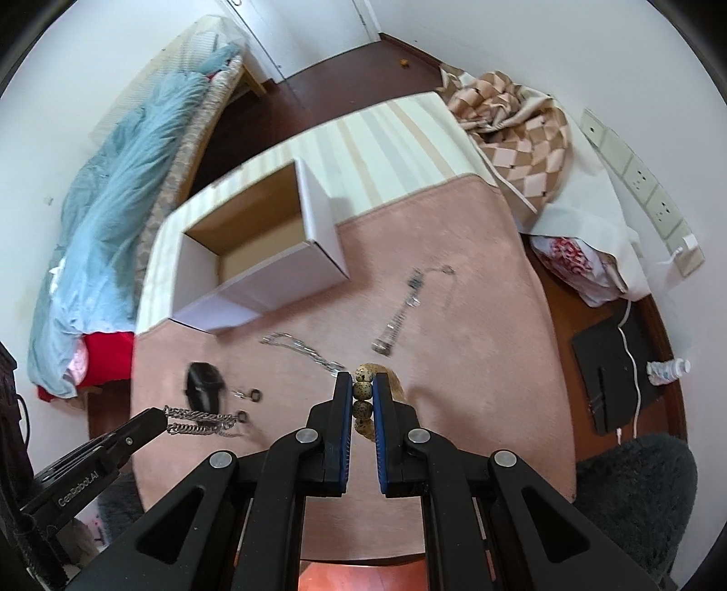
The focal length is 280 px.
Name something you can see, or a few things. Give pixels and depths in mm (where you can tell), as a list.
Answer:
- checked blanket (518, 127): 517 mm
- wooden bead bracelet (363, 390)

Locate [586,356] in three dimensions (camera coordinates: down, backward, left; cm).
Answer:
(11.1, -49.4, -52.9)

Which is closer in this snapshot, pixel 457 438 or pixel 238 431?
pixel 457 438

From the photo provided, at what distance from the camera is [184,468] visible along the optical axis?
261mm

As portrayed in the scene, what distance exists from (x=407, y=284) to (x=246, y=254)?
0.21m

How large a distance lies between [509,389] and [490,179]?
9.34 inches

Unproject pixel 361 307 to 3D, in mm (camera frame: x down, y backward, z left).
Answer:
(-2, -252, 0)

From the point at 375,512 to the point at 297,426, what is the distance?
0.342 ft

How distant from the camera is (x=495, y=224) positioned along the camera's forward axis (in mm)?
234

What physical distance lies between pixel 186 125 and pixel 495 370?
115.6cm

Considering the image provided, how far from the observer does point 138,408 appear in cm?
32.5

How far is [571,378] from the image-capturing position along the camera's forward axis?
0.50 metres

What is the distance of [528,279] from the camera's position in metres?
0.21

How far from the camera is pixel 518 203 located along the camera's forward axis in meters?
0.53

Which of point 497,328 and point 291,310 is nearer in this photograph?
point 497,328

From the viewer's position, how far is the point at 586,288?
1.618 ft

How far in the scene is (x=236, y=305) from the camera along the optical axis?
0.25 meters

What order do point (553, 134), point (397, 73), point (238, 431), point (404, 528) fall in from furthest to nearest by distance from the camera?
1. point (397, 73)
2. point (553, 134)
3. point (238, 431)
4. point (404, 528)
